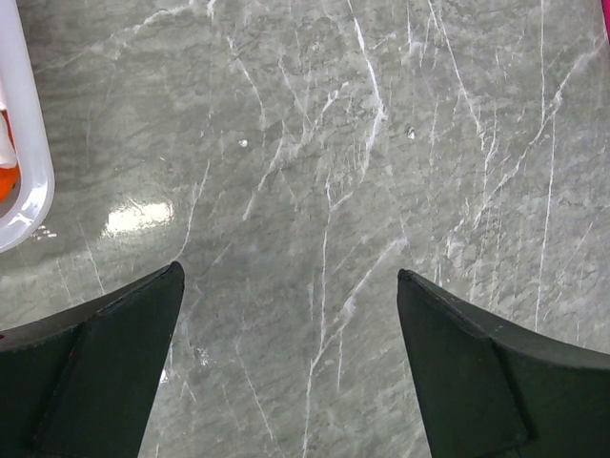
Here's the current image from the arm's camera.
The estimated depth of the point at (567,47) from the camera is 0.47 m.
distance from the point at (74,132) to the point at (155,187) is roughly 0.07 m
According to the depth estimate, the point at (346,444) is 0.36 m from the camera.
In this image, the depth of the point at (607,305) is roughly 0.49 m.
